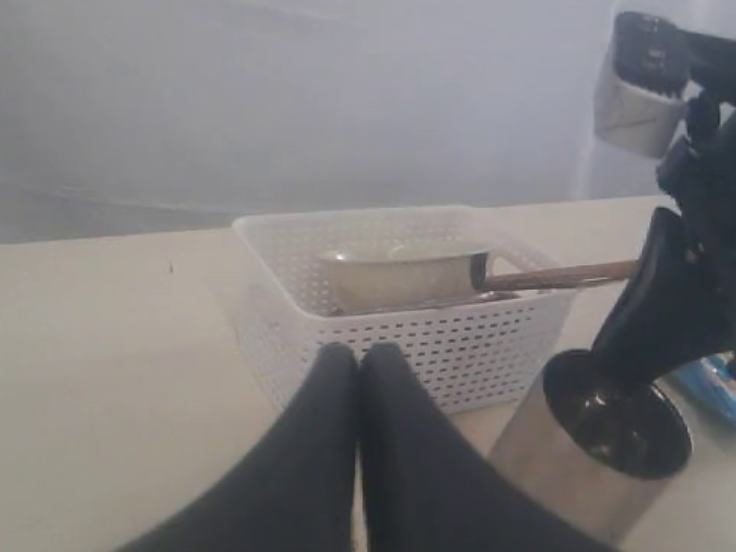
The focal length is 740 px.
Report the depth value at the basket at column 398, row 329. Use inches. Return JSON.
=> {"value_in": 18.7}
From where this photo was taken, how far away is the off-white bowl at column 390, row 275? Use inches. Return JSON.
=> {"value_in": 19.3}
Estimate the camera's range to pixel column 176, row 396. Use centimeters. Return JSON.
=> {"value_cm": 49.5}
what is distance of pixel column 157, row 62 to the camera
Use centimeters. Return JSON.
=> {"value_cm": 78.7}
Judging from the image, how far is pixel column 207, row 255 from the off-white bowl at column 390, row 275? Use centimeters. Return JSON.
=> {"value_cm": 25.3}
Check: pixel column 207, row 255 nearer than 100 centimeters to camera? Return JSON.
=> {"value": true}
